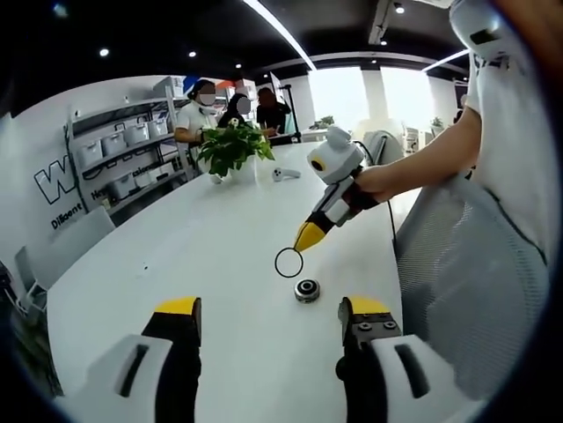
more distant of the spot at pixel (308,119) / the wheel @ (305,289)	the spot at pixel (308,119)
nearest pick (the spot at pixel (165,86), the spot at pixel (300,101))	the spot at pixel (165,86)
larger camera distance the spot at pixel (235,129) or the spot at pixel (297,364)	the spot at pixel (235,129)
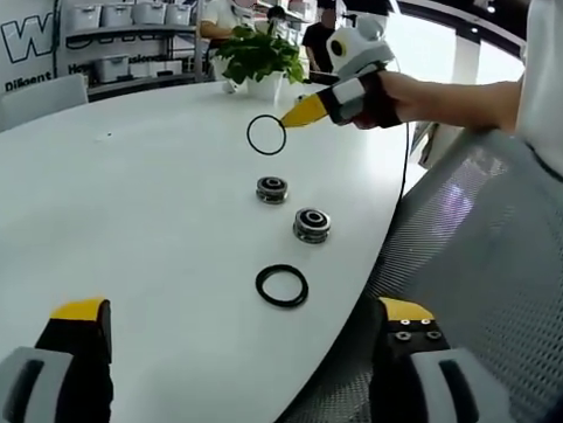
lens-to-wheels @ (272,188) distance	0.3 m
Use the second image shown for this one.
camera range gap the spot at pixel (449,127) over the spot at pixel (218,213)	0.5 m
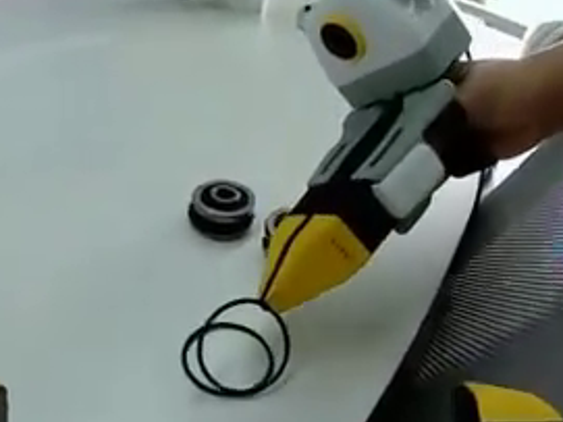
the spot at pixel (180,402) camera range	0.2 m
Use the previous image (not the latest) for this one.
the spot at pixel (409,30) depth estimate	3.8 m
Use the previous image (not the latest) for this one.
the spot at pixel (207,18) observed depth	1.2 m
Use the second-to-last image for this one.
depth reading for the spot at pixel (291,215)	0.3 m
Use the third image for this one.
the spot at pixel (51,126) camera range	0.4 m
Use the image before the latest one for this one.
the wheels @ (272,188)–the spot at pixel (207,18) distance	1.7 m
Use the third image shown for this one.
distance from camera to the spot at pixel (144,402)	0.2 m
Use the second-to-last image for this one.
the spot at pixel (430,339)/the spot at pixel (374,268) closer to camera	the spot at pixel (430,339)
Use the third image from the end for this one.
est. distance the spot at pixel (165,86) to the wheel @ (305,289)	2.9 m
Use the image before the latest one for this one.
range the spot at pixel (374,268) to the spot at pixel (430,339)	0.2 m
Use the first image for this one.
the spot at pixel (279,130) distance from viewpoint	2.0 m
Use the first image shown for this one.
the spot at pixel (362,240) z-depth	0.4 m
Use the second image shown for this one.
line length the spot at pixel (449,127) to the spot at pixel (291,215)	0.8 m
